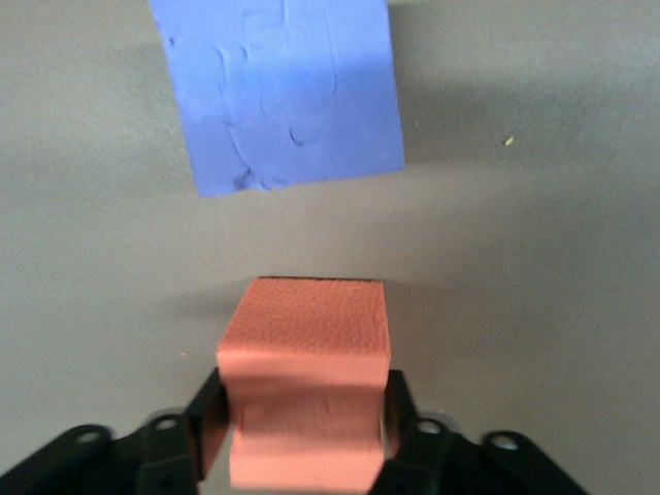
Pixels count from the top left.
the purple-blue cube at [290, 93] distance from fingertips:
119 mm
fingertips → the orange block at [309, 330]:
38 mm
